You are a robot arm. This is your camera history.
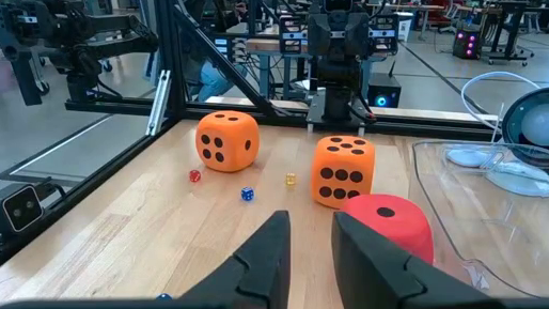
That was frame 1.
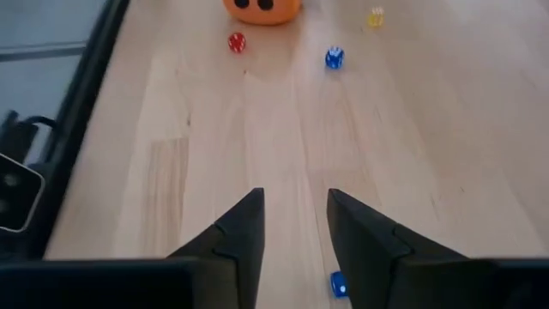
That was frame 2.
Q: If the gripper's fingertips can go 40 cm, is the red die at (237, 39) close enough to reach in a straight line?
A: Yes
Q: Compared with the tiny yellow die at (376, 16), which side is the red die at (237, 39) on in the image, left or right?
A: Left
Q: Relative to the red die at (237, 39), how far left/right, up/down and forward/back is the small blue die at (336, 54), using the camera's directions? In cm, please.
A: 9.5 cm right, 2.2 cm down and 2.0 cm back
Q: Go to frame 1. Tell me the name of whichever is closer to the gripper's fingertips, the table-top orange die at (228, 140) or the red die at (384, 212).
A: The red die
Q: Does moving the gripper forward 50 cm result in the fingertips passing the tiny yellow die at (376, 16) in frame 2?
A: Yes
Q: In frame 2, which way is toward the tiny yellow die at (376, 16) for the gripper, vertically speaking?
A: Up
